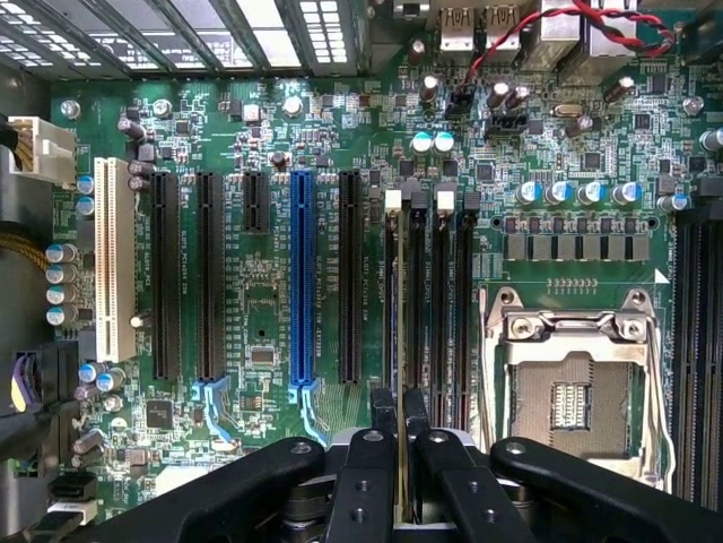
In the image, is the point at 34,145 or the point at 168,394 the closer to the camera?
the point at 34,145

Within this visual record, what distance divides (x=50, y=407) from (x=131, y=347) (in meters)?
0.038

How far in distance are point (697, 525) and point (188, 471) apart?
188 millimetres

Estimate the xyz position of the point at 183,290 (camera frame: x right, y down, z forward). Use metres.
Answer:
(-0.079, 0.006, 0.198)

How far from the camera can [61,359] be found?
19.0cm

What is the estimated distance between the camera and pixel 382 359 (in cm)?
19.5

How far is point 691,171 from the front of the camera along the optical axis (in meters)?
0.187

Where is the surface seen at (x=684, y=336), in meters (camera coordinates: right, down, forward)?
(0.137, 0.025, 0.186)

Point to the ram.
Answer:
[400,328]

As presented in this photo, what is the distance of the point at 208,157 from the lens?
196 millimetres

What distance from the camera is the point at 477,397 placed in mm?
192

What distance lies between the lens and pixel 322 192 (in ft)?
0.638

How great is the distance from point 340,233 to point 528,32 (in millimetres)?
108

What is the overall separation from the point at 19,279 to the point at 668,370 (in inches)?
11.09

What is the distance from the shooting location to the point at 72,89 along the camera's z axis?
0.196 metres

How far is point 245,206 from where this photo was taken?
188mm
